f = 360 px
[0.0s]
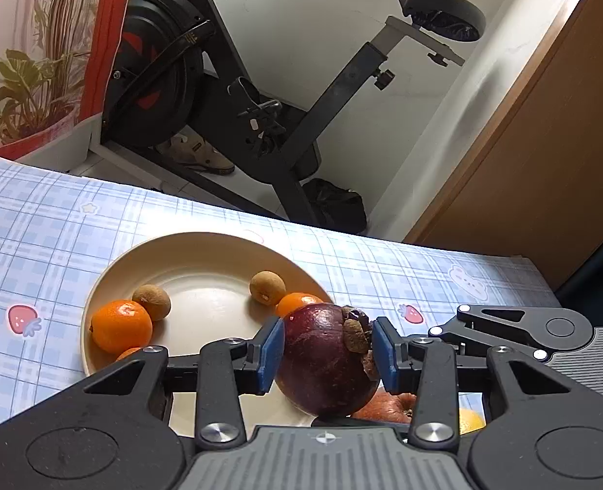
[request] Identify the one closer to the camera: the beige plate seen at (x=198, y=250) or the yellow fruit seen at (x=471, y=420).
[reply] yellow fruit
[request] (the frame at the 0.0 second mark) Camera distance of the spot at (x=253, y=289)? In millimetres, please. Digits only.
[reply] 279
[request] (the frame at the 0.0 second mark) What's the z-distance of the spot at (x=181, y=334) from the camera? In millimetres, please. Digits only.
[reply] 242
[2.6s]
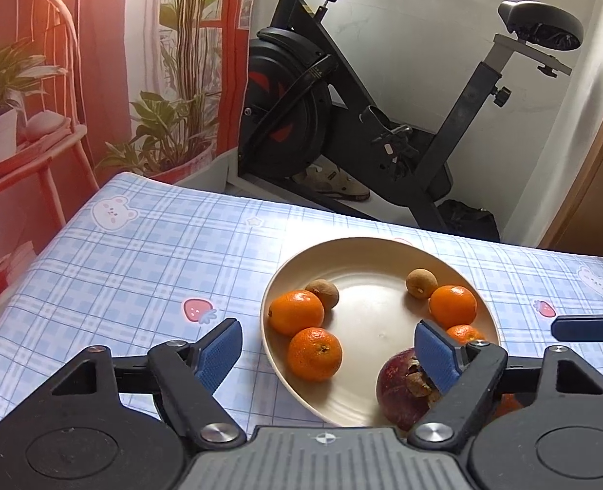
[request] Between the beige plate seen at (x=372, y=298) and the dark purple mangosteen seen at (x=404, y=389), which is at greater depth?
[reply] beige plate
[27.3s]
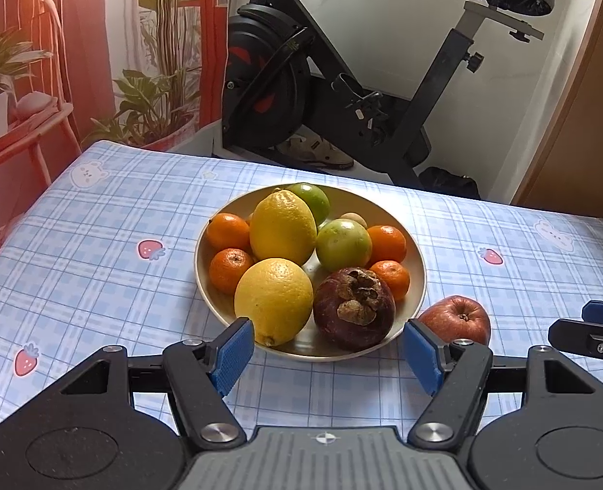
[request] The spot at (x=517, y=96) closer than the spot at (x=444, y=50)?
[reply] No
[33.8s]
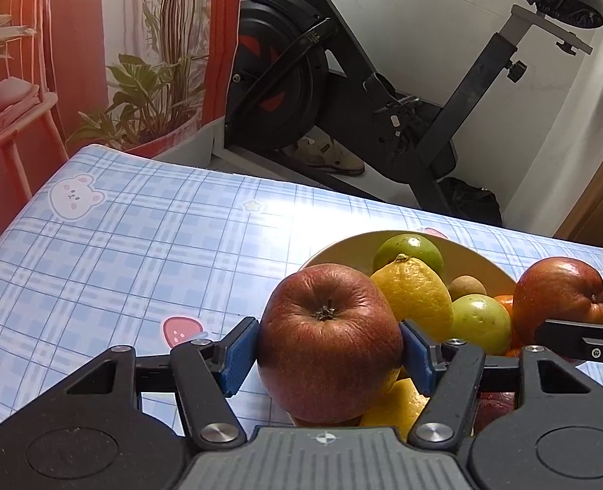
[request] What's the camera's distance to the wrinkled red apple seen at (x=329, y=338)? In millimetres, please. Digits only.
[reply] 116
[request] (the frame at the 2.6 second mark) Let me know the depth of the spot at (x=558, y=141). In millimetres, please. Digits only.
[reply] 770
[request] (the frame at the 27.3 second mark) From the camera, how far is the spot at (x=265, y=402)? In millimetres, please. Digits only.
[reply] 234
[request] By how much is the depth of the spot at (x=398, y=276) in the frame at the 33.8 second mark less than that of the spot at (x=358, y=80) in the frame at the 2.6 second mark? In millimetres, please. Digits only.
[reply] 738
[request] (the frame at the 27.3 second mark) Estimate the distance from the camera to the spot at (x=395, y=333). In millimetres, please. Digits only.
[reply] 250
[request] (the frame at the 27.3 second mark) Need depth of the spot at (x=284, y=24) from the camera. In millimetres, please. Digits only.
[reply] 907
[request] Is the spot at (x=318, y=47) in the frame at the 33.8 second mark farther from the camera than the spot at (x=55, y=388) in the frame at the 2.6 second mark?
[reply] Yes
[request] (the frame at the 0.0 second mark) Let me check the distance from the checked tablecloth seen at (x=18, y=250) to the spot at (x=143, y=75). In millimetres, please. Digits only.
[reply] 834
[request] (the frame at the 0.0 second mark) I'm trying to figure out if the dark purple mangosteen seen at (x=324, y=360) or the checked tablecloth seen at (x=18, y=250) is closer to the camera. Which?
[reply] dark purple mangosteen
